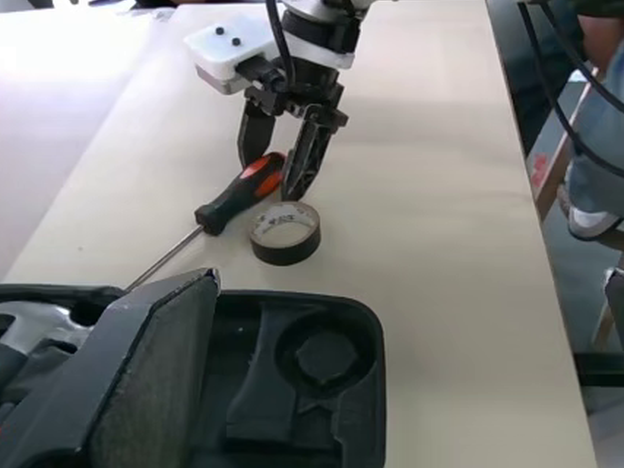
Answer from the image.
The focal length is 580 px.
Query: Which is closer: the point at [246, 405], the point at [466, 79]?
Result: The point at [246, 405].
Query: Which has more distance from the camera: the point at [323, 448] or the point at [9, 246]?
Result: The point at [9, 246].
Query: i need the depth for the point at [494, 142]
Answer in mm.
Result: Approx. 457 millimetres.
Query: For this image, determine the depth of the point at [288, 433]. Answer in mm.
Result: Approx. 277 millimetres.
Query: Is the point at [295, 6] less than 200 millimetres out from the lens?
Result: No.
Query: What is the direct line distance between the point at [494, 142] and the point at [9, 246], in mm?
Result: Approx. 373 millimetres.
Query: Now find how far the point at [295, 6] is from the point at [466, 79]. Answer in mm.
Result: Approx. 239 millimetres.
